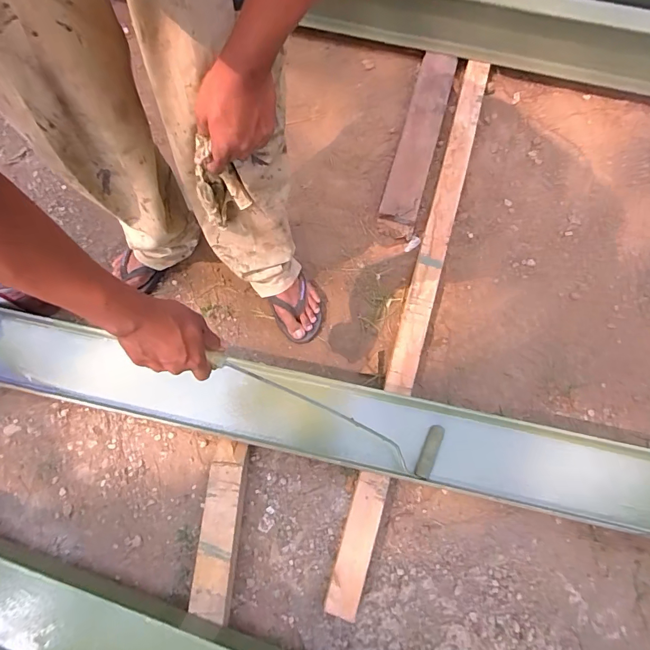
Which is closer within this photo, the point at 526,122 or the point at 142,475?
the point at 142,475

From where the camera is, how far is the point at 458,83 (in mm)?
1146

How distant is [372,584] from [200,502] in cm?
38.0

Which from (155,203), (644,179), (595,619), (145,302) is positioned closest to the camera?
(145,302)

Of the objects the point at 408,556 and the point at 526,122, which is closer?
the point at 408,556

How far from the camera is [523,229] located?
1.025m

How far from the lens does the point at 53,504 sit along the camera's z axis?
2.751 feet

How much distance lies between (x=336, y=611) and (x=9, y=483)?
711 mm

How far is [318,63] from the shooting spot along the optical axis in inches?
45.37

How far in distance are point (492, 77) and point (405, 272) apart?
0.642 meters

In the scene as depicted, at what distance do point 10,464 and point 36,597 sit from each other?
0.273 meters

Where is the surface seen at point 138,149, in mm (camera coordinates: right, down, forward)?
(-281, -264, 620)

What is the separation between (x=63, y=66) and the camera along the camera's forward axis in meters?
0.482

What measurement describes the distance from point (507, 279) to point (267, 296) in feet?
1.869

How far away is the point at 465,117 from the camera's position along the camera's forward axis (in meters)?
1.082

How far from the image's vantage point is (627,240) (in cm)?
102.1

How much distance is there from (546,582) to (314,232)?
0.901 meters

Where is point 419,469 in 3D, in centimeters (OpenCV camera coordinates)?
(17.7, 26.9, 77.0)

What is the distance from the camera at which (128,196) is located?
0.709m

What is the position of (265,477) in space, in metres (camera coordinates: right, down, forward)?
(-0.125, 0.319, 0.861)

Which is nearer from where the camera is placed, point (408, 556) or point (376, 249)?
point (408, 556)

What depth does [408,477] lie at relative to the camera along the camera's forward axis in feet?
2.493

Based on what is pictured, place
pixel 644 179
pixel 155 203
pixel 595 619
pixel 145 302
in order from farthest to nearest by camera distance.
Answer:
pixel 644 179, pixel 595 619, pixel 155 203, pixel 145 302
